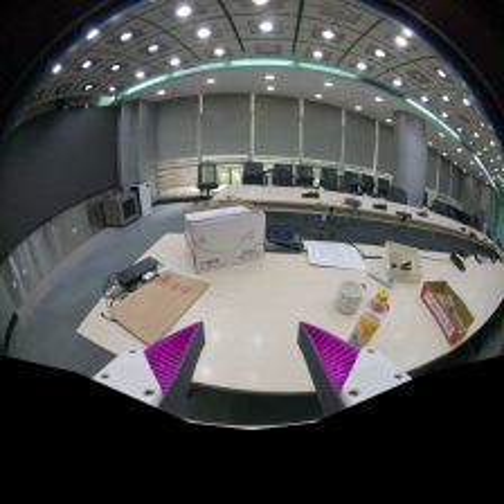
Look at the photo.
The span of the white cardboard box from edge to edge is 13 in.
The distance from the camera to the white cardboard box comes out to 30 in.
